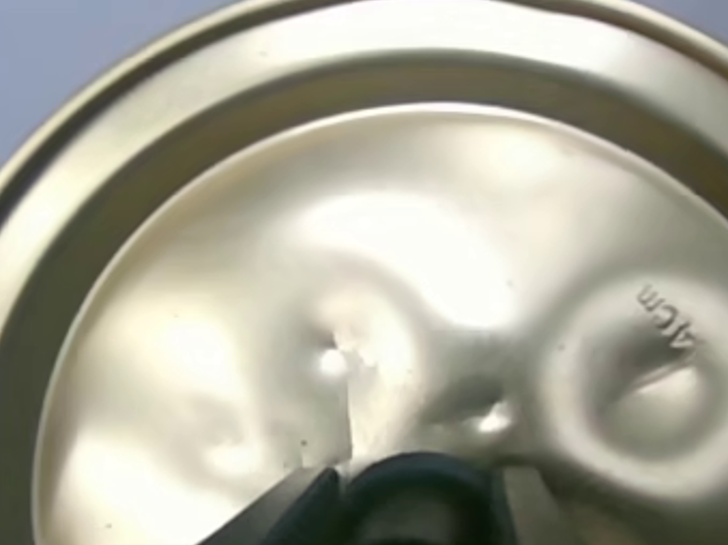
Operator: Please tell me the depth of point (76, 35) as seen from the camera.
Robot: 24.0 centimeters
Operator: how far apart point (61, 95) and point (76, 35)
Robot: 1.7 centimeters
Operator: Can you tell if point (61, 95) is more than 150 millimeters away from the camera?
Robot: yes
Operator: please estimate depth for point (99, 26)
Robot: 24.1 centimeters
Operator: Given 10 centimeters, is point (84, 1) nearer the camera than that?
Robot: no
